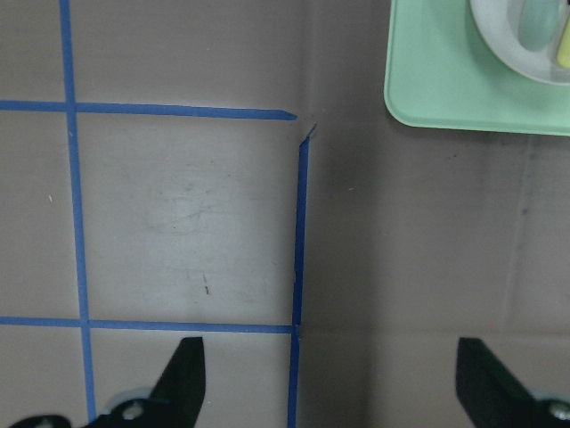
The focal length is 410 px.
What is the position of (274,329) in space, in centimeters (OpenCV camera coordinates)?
(-1.4, 13.0, 47.0)

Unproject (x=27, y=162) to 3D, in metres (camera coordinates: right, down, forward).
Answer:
(-0.272, -0.055, 0.432)

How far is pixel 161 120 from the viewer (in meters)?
0.426

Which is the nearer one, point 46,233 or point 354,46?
point 354,46

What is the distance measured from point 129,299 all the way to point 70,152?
0.169 meters

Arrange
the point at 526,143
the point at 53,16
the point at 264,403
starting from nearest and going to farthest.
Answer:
the point at 53,16
the point at 526,143
the point at 264,403

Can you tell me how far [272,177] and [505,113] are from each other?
0.826 feet

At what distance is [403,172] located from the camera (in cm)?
44.1

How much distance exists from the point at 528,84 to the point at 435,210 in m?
0.159

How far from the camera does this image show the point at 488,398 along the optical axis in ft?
0.399

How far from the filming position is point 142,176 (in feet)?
1.431

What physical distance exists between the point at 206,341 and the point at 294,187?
7.99 inches

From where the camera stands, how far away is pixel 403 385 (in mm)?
487

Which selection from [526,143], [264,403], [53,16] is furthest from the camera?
[264,403]

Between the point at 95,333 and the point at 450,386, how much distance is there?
416 mm

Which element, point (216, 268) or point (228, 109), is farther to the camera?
point (216, 268)

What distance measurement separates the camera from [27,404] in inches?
19.00

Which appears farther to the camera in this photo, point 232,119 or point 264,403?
point 264,403

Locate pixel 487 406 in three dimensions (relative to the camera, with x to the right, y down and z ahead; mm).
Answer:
(59, 57, 122)

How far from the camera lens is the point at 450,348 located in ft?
1.568

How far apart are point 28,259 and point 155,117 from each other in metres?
0.210

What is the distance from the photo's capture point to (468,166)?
0.441 metres

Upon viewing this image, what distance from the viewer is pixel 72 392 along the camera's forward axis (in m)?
0.481
